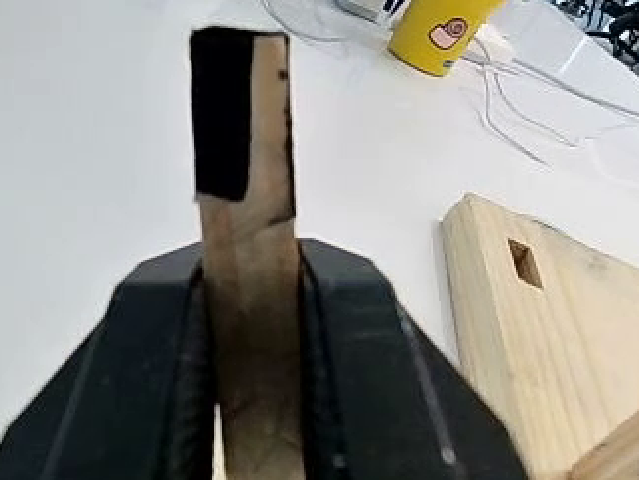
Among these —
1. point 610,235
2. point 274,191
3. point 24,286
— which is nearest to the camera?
point 274,191

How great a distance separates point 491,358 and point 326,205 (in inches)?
4.56

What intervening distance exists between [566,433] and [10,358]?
189mm

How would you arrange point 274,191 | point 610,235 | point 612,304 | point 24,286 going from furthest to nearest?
point 610,235
point 612,304
point 24,286
point 274,191

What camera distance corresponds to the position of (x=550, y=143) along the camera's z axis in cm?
58.9

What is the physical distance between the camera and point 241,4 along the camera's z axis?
521mm

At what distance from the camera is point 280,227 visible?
0.248 feet

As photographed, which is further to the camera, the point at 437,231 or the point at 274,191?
the point at 437,231

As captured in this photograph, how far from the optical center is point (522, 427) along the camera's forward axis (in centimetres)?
21.9

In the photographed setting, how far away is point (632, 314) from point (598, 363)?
0.212 feet

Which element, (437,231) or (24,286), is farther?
(437,231)

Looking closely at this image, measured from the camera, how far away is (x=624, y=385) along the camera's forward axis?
0.264 meters

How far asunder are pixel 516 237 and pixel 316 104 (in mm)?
171

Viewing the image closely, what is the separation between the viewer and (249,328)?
0.079 meters

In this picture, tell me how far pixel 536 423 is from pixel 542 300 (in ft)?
0.261

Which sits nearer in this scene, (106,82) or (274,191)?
(274,191)

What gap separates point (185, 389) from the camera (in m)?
0.065

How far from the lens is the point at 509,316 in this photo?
0.879 ft

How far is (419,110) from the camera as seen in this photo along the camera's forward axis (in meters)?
0.509

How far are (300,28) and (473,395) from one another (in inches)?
20.55

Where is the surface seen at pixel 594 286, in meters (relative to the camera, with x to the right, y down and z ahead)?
(0.136, 0.023, 0.322)

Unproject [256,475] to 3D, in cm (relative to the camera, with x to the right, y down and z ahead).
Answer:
(-0.9, 3.3, 8.5)

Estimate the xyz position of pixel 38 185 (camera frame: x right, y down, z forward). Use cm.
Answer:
(-11.6, -2.2, 23.5)
